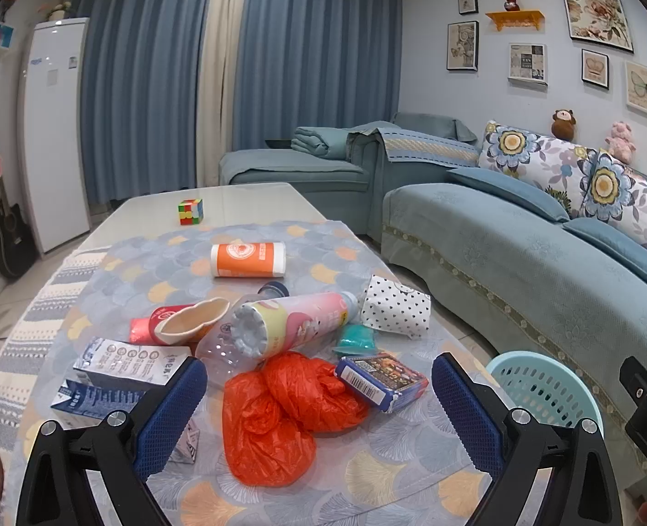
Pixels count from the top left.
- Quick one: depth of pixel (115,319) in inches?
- 12.3 inches
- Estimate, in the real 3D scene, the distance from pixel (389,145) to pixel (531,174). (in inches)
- 28.4 inches
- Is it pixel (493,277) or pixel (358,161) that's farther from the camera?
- pixel (358,161)
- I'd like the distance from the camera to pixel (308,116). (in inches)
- 84.3 inches
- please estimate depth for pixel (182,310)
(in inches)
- 10.1 inches
